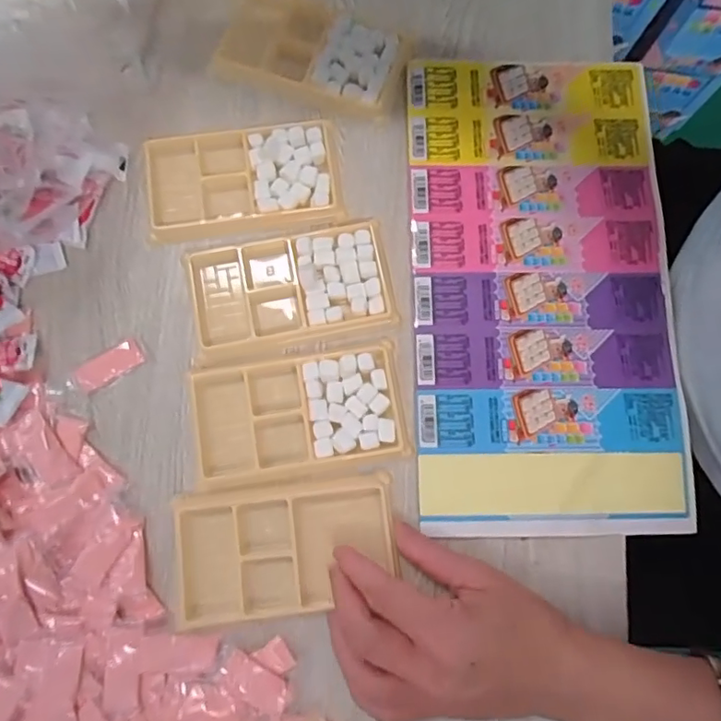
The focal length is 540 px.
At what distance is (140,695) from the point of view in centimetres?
30.9

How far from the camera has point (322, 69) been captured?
0.389 metres

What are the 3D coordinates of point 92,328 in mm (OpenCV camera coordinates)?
(-181, -21, 363)

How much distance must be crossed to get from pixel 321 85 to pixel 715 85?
79.8 centimetres

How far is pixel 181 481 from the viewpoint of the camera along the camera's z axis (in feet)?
1.123

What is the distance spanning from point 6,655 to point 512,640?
28.1 cm

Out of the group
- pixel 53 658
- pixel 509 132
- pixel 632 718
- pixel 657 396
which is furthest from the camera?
pixel 509 132

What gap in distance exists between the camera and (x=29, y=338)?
35.2cm

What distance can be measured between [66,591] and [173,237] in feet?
0.756

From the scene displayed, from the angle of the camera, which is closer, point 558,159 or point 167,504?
point 167,504

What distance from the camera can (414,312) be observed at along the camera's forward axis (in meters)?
0.360

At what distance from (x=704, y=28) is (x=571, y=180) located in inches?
24.14

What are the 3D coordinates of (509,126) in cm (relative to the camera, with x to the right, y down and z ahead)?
(10.8, -16.9, 38.8)

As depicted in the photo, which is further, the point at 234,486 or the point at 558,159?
the point at 558,159

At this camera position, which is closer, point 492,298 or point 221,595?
point 221,595

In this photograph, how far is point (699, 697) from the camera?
0.261m

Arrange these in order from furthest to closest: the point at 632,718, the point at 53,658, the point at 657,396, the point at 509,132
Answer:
the point at 509,132, the point at 657,396, the point at 53,658, the point at 632,718

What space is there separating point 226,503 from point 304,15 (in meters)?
0.362

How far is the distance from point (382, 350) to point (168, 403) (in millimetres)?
145

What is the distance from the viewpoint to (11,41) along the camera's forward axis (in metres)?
0.289

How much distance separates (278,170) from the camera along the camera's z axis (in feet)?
1.227

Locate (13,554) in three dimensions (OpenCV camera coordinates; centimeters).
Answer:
(-20.0, 11.2, 31.0)

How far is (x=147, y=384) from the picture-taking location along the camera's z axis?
0.355 m
